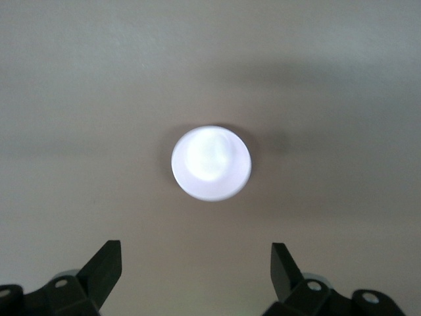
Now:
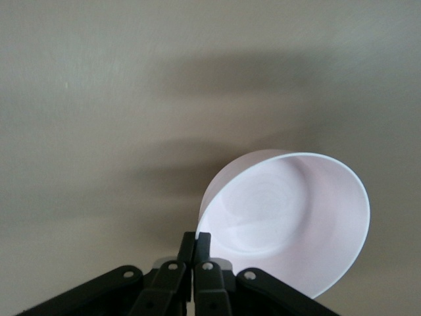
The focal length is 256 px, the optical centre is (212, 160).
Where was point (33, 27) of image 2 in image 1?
[132, 32]
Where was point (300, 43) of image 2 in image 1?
[279, 54]
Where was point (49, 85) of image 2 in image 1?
[135, 64]
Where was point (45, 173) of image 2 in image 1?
[124, 115]
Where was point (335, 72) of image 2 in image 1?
[299, 73]
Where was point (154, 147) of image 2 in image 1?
[189, 106]
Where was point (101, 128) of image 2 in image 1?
[160, 92]
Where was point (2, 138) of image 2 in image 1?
[105, 92]
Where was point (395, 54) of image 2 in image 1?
[336, 66]
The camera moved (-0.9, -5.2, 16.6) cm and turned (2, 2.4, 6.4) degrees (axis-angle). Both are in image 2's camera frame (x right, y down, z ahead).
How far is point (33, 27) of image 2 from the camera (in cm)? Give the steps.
Match in image 1: (132, 32)
Lens distortion: small
Corrected for the turn = (132, 32) rotated by (-2, -2.4, -6.4) degrees = (108, 51)
Parallax in x = 108 - 33 = 75 px
Pixels from centre = 108 - 212 = -104 px
Depth = (focal length * move right - pixels from centre * move ahead) / parallax = (256 * (-0.9) - (-104) * 16.6) / 75 = (-230.4 - (-1726.4)) / 75 = 1496 / 75 = 19.9 cm
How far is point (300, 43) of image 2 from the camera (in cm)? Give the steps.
Match in image 1: (279, 54)
Lens distortion: small
Corrected for the turn = (279, 54) rotated by (-2, -2.4, -6.4) degrees = (255, 59)
Parallax in x = 255 - 300 = -45 px
Pixels from centre = 255 - 212 = 43 px
Depth = (focal length * move right - pixels from centre * move ahead) / parallax = (256 * (-0.9) - 43 * 16.6) / (-45) = (-230.4 - 713.8) / (-45) = -944.2 / (-45) = 21.0 cm
